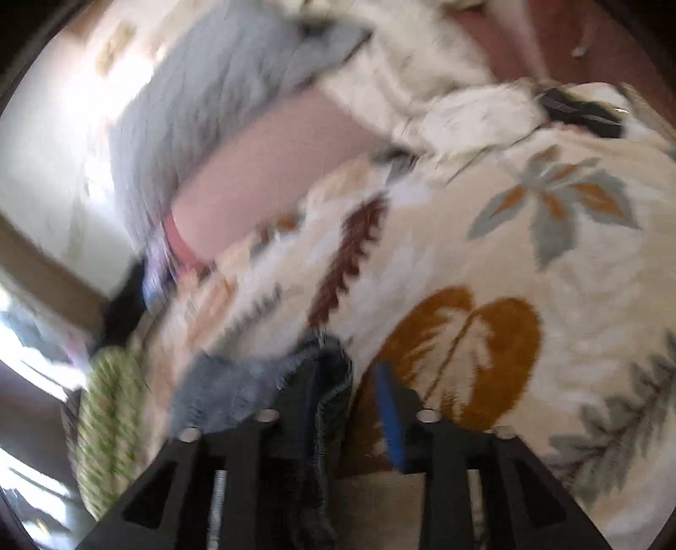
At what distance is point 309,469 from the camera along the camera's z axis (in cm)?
6.0

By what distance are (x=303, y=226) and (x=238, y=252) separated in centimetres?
16.7

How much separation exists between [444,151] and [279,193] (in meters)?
0.267

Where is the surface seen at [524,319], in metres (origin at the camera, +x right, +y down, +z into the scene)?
(0.115, 0.013, 0.134)

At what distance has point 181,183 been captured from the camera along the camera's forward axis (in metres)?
0.410

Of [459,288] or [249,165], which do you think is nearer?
[459,288]

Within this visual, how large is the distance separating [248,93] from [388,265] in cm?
32.0

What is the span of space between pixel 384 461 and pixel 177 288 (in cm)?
57.2

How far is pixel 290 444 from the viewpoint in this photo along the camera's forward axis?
64mm

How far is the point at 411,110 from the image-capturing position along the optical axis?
0.782 ft

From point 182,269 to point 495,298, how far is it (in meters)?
0.654

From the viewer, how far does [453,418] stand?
0.443 ft

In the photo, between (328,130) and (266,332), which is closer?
(266,332)

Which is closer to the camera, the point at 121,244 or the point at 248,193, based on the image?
the point at 248,193

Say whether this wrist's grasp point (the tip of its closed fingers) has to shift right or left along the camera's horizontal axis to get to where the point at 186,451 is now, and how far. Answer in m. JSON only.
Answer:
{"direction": "left", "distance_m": 0.045}

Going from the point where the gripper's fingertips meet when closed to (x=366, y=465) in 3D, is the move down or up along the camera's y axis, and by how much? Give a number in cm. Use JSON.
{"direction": "down", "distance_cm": 7.6}

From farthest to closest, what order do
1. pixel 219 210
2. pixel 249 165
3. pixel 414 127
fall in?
pixel 219 210, pixel 249 165, pixel 414 127

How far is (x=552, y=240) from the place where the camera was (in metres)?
0.139

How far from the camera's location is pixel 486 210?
18.7 cm

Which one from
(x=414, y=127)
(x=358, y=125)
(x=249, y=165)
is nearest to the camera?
(x=414, y=127)

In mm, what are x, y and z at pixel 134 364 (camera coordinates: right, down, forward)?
(-526, 167, 488)

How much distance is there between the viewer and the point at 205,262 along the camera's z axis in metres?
0.504

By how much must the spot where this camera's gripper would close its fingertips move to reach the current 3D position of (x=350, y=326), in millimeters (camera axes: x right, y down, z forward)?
(6, -13, 88)

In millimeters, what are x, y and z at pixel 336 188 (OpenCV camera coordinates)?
(-8, -155, 342)

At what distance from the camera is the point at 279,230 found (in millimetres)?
389

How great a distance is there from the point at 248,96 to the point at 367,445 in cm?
43.7

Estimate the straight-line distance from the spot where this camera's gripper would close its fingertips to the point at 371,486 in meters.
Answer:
0.091
